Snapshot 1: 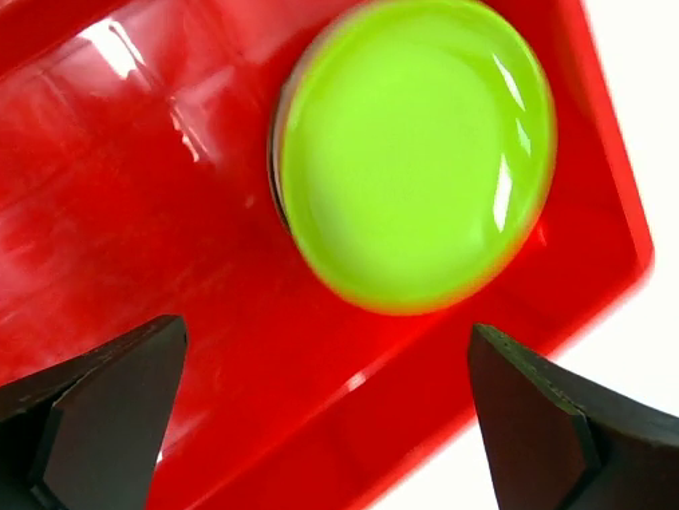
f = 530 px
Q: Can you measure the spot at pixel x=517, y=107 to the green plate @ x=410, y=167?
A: 6.3 centimeters.
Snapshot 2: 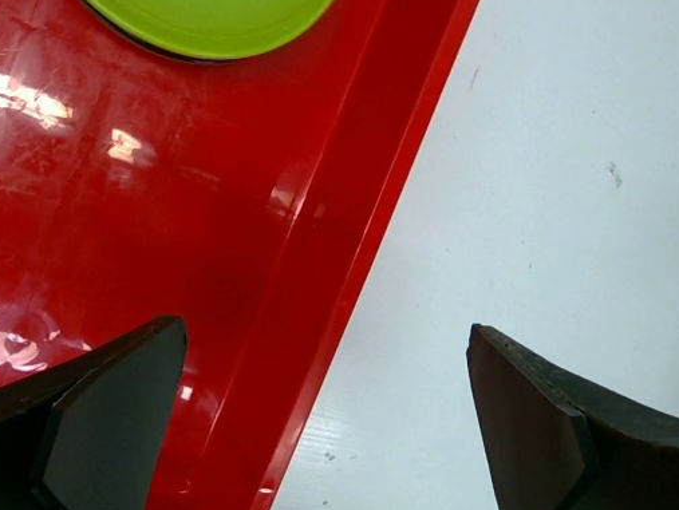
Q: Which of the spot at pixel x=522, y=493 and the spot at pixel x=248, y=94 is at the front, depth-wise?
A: The spot at pixel x=522, y=493.
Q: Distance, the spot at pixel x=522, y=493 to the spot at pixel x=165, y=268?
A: 25.1 centimeters.
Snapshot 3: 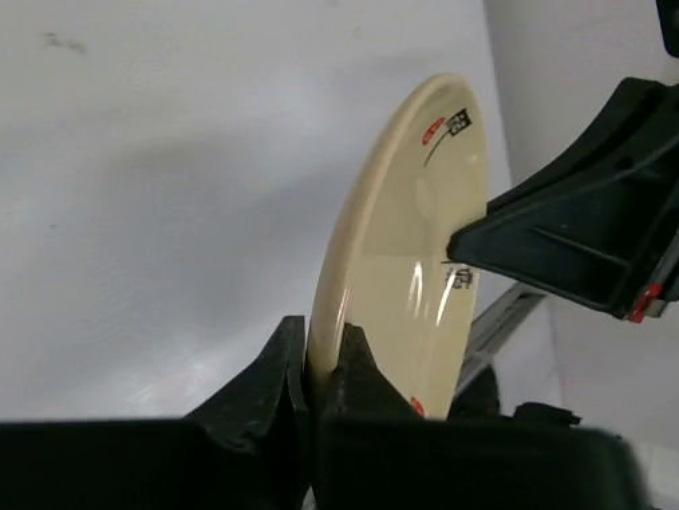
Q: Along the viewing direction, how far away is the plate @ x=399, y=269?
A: 19.8 centimeters.
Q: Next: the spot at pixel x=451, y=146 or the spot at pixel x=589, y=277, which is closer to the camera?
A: The spot at pixel x=451, y=146.
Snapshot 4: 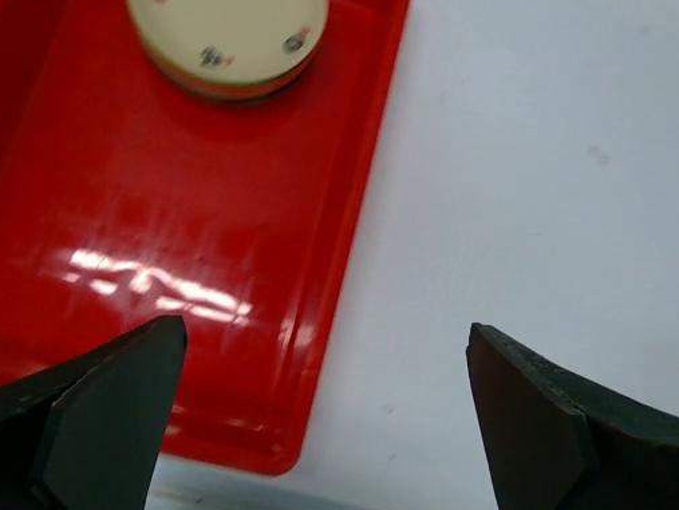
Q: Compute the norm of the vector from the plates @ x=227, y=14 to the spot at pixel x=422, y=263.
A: 26.1 centimeters.
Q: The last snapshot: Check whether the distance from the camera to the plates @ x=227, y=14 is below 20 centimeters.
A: No.
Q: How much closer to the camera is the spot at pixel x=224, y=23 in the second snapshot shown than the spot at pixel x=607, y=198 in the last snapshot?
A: 27.9 centimeters.
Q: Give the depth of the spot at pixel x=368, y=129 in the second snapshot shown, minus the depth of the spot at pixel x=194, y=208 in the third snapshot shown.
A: -9.4 centimeters.
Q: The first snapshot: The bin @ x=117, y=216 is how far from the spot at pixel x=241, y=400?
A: 13.3 centimeters.
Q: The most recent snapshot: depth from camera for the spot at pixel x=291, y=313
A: 43.7 centimeters.
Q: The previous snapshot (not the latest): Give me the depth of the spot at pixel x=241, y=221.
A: 42.8 centimeters.
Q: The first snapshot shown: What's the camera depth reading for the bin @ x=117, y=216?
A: 26.7 centimeters.
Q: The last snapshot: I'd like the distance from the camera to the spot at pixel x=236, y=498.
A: 40.6 centimeters.
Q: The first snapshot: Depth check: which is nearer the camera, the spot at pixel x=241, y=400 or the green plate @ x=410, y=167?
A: The green plate @ x=410, y=167.
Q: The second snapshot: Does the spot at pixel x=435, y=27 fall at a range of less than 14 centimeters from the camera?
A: No.
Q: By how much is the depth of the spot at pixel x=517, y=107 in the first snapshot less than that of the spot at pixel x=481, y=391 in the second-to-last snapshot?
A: 41.9 centimeters.
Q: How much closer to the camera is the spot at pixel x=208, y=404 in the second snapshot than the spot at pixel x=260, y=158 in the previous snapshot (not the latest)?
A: 10.5 centimeters.
